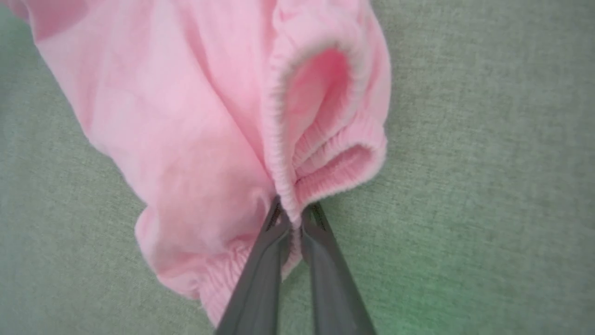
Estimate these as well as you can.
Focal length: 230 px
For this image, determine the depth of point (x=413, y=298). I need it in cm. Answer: 9 cm.
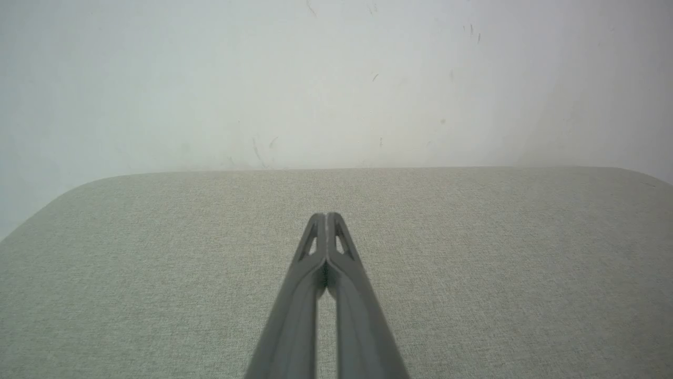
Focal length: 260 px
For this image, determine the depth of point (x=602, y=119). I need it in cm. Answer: 56 cm.
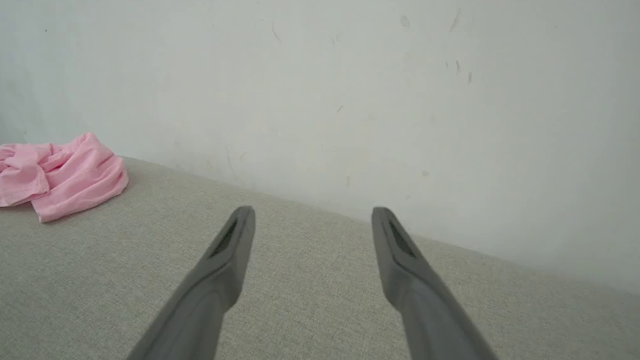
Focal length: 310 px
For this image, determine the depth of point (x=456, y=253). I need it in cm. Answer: 39 cm.
